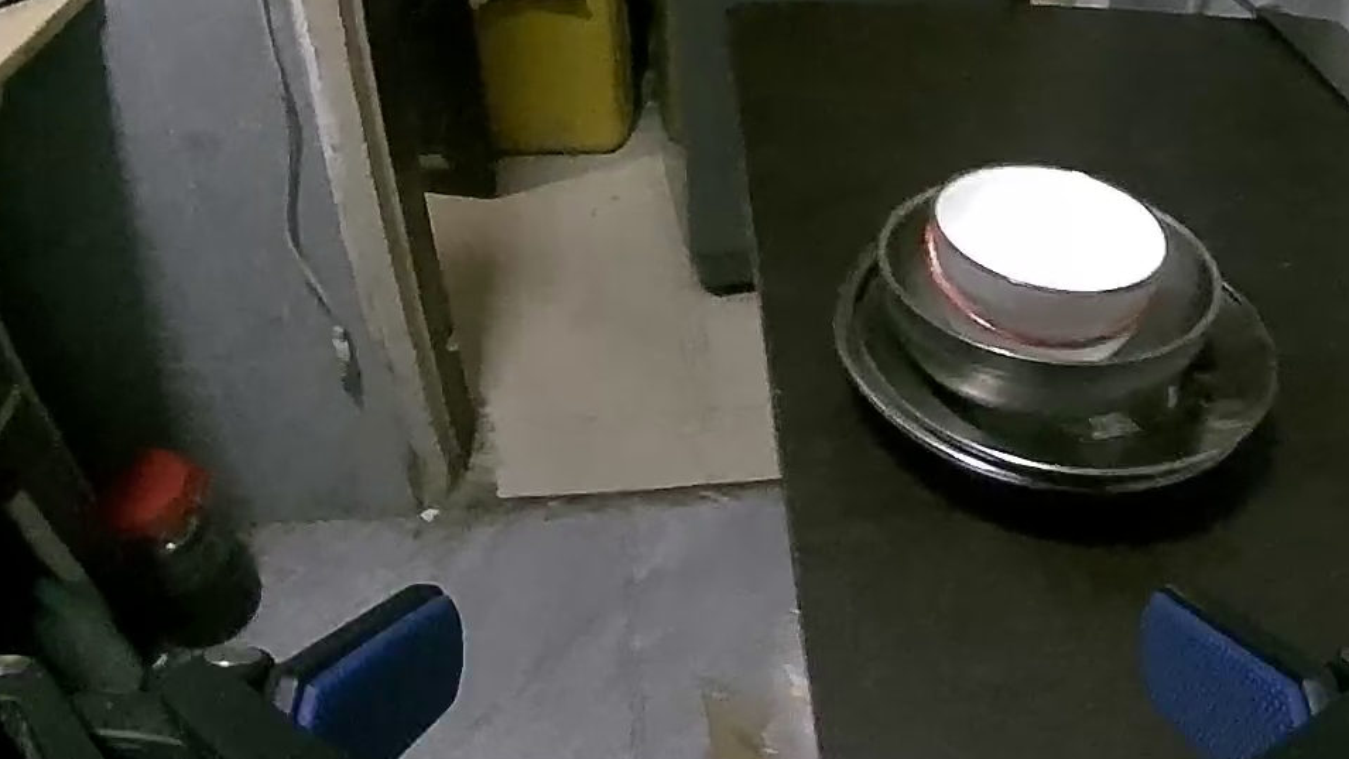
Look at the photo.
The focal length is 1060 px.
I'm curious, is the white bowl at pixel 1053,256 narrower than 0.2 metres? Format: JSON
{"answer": true}
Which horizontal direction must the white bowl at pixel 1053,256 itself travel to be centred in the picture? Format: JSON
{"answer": "left"}
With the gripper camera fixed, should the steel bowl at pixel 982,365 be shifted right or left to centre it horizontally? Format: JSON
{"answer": "left"}
